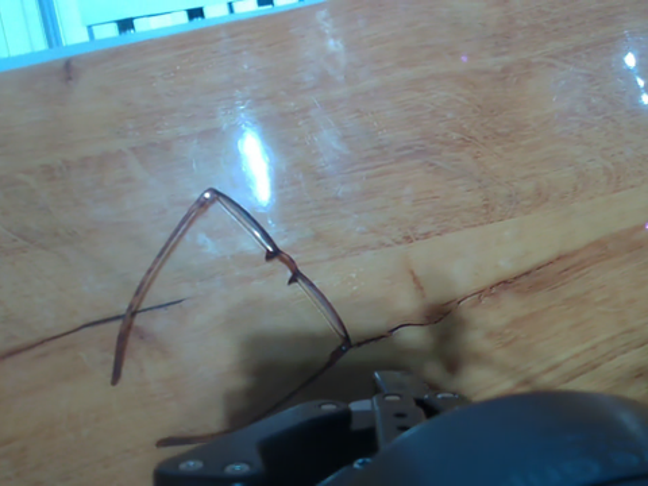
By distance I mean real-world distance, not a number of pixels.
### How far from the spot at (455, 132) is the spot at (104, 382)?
279 millimeters

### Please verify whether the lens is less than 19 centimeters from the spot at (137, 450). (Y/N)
N

